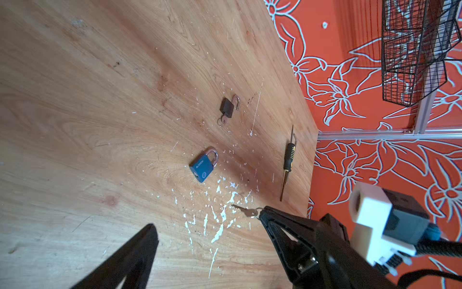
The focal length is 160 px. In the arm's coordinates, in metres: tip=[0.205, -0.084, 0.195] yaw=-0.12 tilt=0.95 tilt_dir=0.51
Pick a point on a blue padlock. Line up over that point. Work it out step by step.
Blue padlock: at (202, 166)
Going straight down, the gripper lands at: (127, 182)
Gap right in the image ≈ 0.114 m
Gap up in the image ≈ 0.013 m
Image right, in the arm's axes = (cos(yaw), sin(yaw)) = (cos(-0.12), sin(-0.12)) = (0.993, -0.120)
Image up, in the arm's axes = (-sin(yaw), cos(yaw)) = (0.120, 0.993)
Move = gap right × image right + gap up × image up = 0.114 × (0.993, -0.120) + 0.013 × (0.120, 0.993) = (0.115, -0.001) m
New position = tip + move = (0.205, -0.084) + (0.115, -0.001) = (0.320, -0.085) m
Distance to move = √(0.115² + (-0.001)²) = 0.115 m
Lined up before moving (within 0.02 m)? 0.115 ≥ 0.02, so no
